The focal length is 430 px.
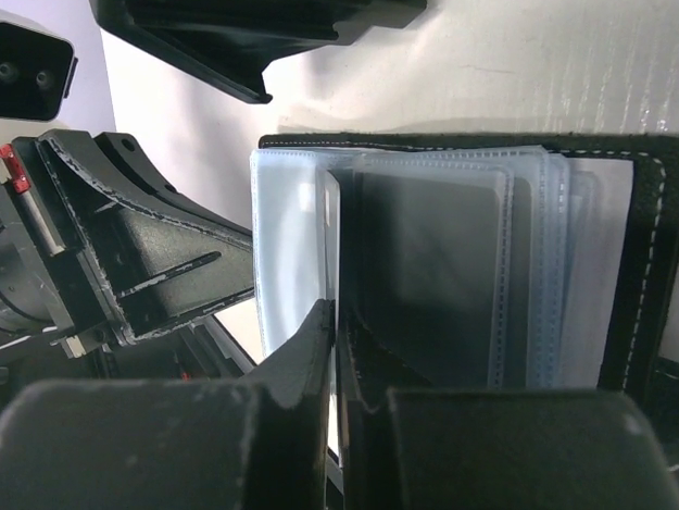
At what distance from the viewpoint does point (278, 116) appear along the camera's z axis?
191 millimetres

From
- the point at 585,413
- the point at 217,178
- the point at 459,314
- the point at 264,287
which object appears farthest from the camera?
the point at 217,178

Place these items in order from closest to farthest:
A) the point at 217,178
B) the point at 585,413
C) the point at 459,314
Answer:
the point at 585,413, the point at 459,314, the point at 217,178

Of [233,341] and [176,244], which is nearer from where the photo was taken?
[176,244]

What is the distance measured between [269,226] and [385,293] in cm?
5.6

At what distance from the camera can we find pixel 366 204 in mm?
152

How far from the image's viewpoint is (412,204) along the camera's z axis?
0.13 meters

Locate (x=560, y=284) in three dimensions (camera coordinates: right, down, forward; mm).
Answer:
(51, 7, 98)

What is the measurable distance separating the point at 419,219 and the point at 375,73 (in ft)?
0.16

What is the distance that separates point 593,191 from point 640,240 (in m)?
0.01

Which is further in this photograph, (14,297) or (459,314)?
(14,297)

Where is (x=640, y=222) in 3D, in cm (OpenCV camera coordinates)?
(5.9, -0.6, 8.3)

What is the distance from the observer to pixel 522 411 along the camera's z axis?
0.105 ft

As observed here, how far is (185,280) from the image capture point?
0.643 feet

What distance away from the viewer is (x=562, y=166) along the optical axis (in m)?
0.09

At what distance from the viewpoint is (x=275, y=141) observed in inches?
7.68

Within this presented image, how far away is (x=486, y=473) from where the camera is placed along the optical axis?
29mm

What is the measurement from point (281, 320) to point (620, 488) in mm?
160

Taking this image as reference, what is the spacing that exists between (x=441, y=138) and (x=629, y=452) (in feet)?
0.33

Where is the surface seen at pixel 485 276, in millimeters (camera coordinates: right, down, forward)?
(39, 6, 114)

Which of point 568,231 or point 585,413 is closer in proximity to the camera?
point 585,413

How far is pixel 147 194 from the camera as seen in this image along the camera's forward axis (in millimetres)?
190

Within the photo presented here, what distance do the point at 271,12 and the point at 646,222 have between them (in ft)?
0.29
